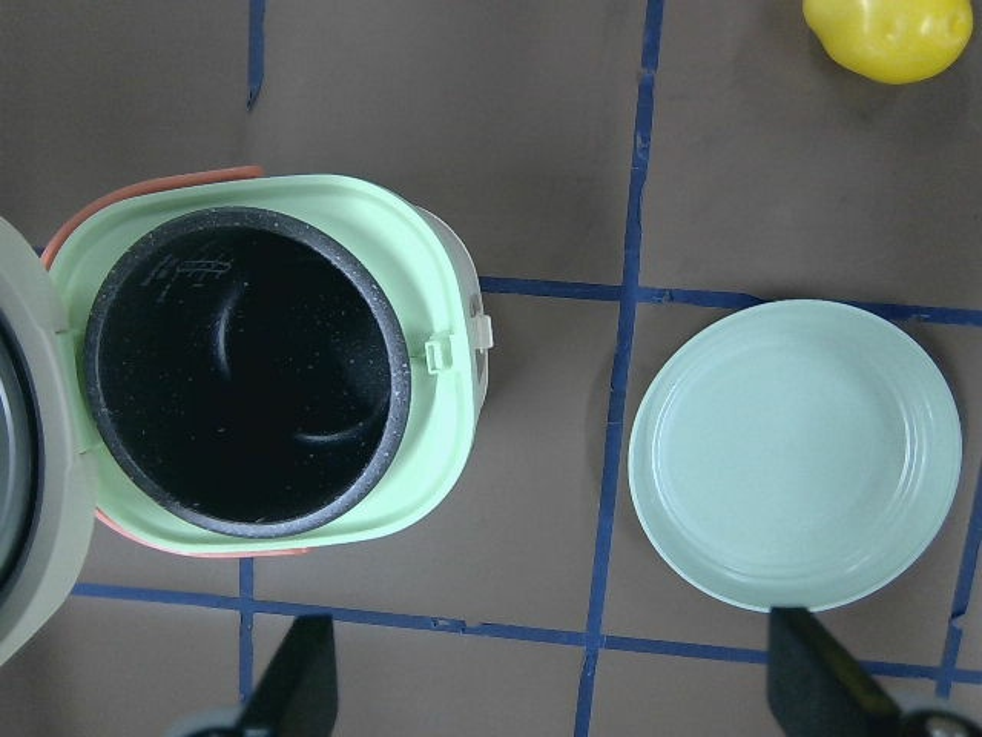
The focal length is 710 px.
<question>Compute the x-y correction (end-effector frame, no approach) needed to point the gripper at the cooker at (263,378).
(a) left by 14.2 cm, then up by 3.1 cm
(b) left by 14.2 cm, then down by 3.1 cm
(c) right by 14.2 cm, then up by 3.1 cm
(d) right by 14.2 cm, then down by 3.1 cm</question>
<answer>a</answer>
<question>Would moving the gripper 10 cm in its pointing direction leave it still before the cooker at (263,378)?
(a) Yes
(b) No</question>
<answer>a</answer>
